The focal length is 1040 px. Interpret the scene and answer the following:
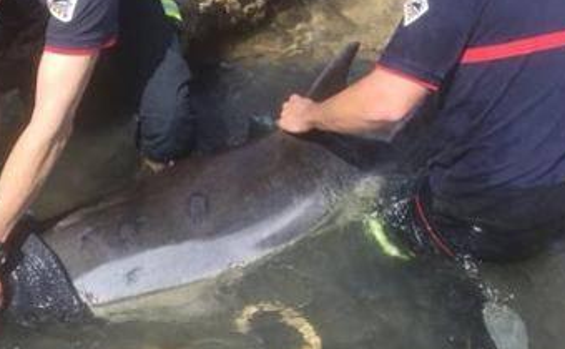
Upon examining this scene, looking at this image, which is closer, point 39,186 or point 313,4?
point 39,186

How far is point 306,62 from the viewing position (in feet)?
17.0

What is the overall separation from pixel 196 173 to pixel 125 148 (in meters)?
0.82

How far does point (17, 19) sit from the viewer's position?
3886mm

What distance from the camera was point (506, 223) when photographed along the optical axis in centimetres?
351

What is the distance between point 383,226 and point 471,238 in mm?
413

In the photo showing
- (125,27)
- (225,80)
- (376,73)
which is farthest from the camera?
(225,80)

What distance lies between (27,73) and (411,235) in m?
1.83

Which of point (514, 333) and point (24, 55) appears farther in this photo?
point (24, 55)

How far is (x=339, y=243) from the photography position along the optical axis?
3929mm

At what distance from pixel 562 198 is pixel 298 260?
989 millimetres

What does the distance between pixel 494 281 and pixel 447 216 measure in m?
0.38

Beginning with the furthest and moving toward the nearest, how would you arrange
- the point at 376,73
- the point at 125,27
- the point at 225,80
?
the point at 225,80, the point at 125,27, the point at 376,73

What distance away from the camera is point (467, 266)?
378 cm

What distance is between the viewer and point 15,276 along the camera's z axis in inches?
133

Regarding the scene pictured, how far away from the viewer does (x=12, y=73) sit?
4476 millimetres

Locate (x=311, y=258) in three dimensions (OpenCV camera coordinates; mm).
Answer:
(108, 311, 3877)

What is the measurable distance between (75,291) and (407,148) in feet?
4.58

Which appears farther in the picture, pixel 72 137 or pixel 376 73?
pixel 72 137

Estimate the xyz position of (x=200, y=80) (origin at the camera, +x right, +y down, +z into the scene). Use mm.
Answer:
(-395, -451, 5010)

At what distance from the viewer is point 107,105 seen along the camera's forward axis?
4.68 m

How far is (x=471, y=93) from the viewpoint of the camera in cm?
321

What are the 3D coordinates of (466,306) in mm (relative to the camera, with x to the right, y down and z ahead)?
(662, 476, 3778)
